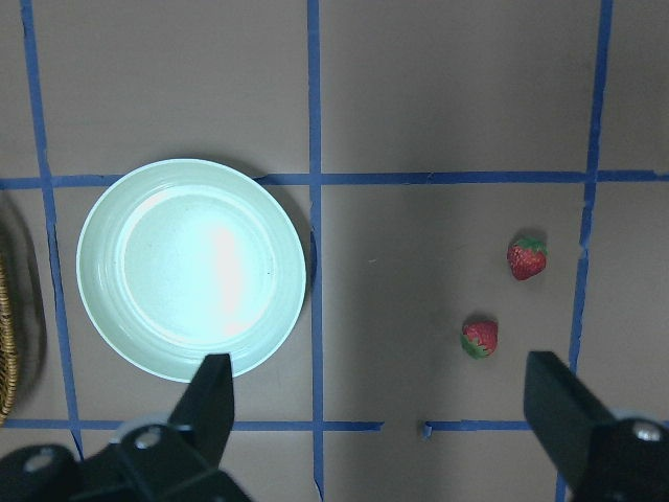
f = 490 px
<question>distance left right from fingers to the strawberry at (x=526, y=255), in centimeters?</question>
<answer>Right 13.5 centimeters.</answer>
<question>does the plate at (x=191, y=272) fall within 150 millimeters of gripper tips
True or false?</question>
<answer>False.</answer>
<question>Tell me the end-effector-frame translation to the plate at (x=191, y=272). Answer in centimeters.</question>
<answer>Left 15.2 centimeters, down 4.0 centimeters, forward 27.1 centimeters.</answer>
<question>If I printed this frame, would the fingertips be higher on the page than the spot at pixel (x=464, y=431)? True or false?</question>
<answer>True.</answer>
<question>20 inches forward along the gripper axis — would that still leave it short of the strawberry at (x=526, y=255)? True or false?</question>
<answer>False.</answer>
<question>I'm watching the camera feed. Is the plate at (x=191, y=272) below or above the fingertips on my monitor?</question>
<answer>Above.</answer>
